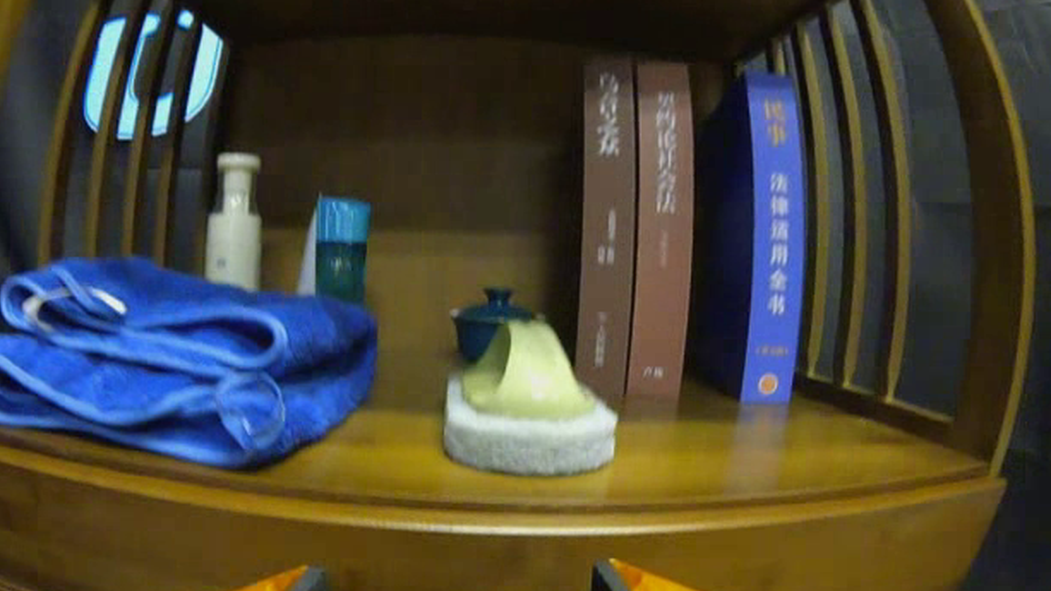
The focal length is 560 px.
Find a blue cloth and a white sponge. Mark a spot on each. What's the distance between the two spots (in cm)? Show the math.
Blue cloth: pixel (163, 362), depth ≈ 19.8 cm
White sponge: pixel (498, 442), depth ≈ 21.0 cm
Offset across the image ≈ 13.5 cm
Depth offset = 21.0 - 19.8 = 1.2 cm
Straight-line distance = √(offset across the image² + depth offset²) = √(13.5² + 1.2²) = 13.6 cm
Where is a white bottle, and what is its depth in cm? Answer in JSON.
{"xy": [232, 225], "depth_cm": 38.2}
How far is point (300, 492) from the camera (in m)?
0.182
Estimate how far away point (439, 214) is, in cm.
50.6
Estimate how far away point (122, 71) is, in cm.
29.9
